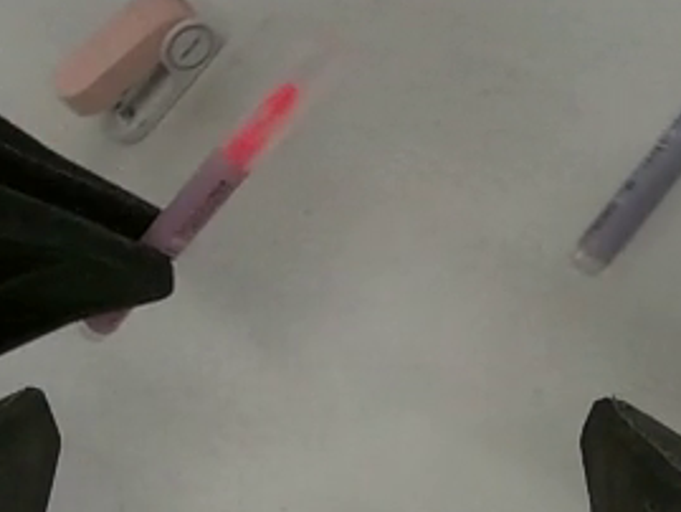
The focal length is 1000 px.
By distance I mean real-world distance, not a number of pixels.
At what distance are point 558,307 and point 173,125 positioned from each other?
19.1 centimetres

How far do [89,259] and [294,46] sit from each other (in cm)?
17.8

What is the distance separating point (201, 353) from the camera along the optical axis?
38.7 cm

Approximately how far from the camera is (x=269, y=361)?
1.214 ft

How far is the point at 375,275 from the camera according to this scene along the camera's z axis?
1.173 ft

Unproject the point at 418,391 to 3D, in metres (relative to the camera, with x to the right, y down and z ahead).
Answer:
(0.027, 0.046, 0.337)

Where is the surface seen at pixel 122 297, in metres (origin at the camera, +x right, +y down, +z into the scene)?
(-0.060, 0.012, 0.274)

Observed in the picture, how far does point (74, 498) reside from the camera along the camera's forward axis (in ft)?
1.306

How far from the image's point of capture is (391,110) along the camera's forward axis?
1.227 ft

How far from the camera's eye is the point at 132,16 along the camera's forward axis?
16.08 inches

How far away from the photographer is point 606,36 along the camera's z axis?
33.9cm

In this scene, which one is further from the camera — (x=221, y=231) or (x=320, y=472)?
(x=221, y=231)

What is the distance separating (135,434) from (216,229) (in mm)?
88

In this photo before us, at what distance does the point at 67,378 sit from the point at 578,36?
0.807 feet

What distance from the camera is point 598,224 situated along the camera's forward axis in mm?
314

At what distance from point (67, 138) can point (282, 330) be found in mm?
157

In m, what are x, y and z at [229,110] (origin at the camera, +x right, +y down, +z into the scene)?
(-0.046, -0.059, 0.413)

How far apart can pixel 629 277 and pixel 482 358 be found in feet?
0.179

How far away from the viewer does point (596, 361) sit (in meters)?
0.310
